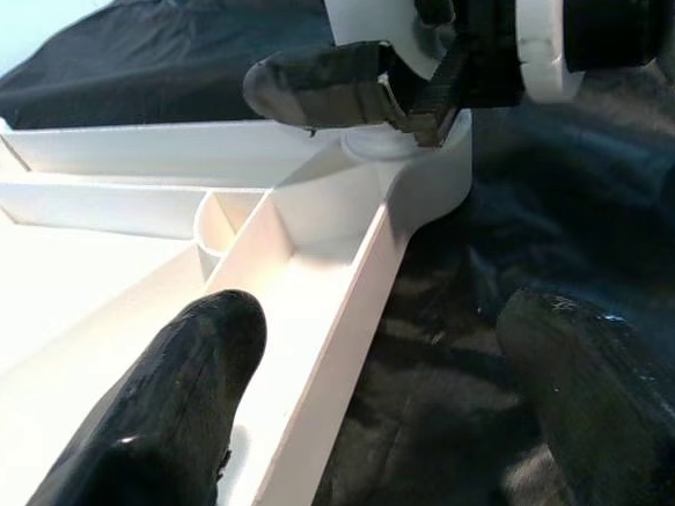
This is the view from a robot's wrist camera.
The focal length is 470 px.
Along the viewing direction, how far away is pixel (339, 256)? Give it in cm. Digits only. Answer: 19.8
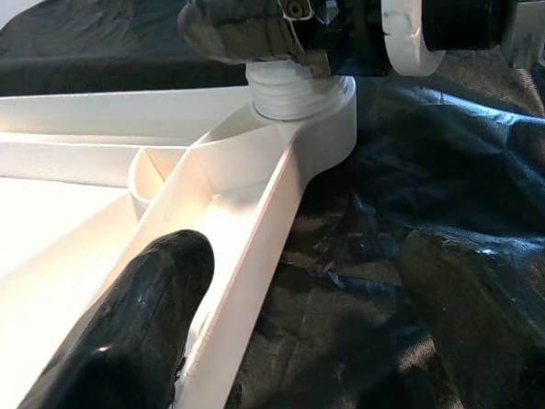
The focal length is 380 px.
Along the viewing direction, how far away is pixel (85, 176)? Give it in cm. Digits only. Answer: 22.8
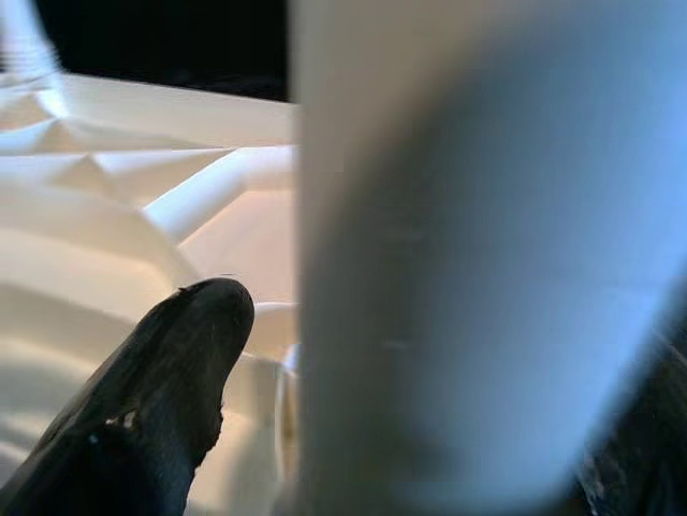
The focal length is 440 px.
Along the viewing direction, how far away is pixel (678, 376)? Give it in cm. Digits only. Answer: 5.7
